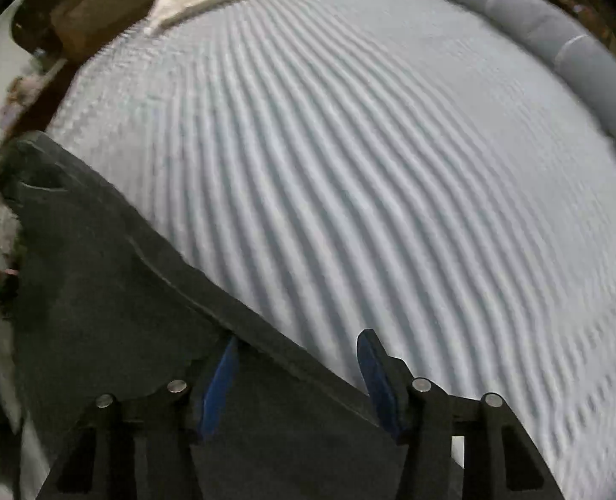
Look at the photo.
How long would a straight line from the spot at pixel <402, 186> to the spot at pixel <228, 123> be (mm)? The distance separating the spot at pixel <402, 186> and the spot at pixel <228, 123> is roughly 147 millimetres.
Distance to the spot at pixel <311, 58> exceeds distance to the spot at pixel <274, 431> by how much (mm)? Along the optical axis, the spot at pixel <311, 58> is offset behind the spot at pixel <274, 431> by 107 millimetres.
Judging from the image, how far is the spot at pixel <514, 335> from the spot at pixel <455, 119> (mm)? The direct distance between the spot at pixel <514, 335> and the spot at pixel <455, 119> works out to 176 millimetres.
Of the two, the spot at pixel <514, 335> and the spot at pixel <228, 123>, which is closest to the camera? Comparing the spot at pixel <514, 335> and the spot at pixel <228, 123>, the smaller distance from the camera belongs to the spot at pixel <514, 335>.
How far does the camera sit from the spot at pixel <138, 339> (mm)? The distance from the camera to the spot at pixel <138, 339> is 134 millimetres.
